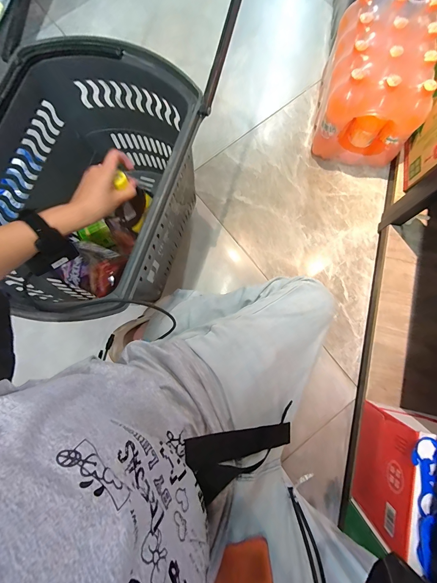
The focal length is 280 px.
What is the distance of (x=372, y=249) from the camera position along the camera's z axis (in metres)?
0.819

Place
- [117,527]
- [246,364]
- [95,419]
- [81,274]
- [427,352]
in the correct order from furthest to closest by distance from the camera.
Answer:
1. [427,352]
2. [81,274]
3. [246,364]
4. [95,419]
5. [117,527]

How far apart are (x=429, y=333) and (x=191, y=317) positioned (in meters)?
0.600

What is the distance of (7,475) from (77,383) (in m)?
0.096

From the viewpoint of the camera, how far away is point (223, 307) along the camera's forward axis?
1.952 feet

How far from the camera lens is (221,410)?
39.4 cm

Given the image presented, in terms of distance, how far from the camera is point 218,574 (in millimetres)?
350

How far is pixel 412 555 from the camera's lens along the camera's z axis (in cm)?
45.0

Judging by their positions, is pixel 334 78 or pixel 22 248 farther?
pixel 334 78

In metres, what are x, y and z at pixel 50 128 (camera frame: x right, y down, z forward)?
(-0.359, -0.351, 0.599)

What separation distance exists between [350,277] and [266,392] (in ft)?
1.678

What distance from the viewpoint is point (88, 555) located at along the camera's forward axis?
17.4 centimetres

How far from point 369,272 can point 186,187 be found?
0.570 m

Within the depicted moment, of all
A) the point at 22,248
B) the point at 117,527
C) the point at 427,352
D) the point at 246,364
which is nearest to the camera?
the point at 117,527

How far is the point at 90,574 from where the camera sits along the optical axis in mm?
170

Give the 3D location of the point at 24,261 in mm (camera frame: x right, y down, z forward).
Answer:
(-266, -42, 390)

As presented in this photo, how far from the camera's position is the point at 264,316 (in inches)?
20.48

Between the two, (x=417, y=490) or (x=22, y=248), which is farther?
(x=417, y=490)

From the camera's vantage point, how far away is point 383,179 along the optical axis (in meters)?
0.840

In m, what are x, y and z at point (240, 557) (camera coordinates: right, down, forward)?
(0.028, 0.332, 0.362)

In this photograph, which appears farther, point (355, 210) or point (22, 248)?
point (355, 210)

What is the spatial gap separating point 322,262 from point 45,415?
76.2cm

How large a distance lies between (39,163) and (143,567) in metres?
0.701
